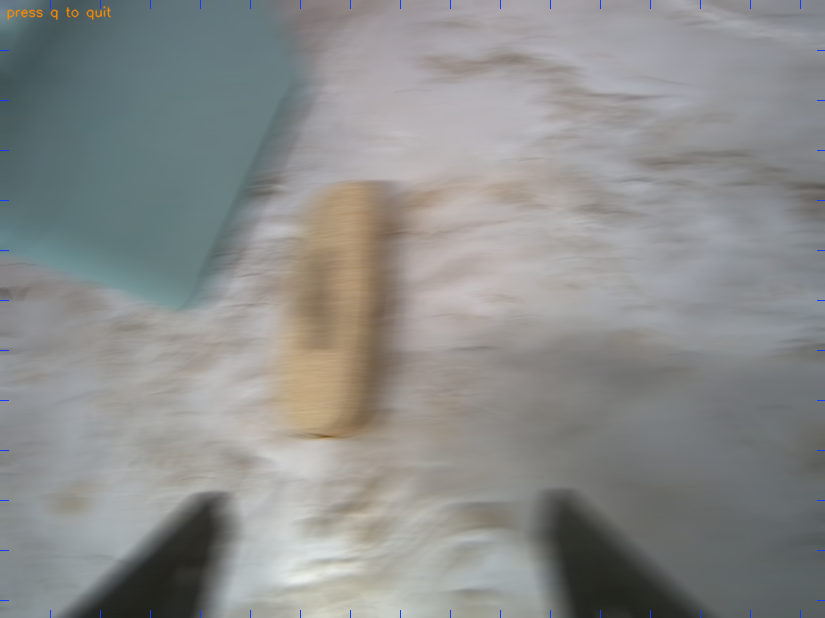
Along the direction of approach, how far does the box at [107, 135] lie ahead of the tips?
about 18.0 cm
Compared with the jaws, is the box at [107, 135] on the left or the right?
left
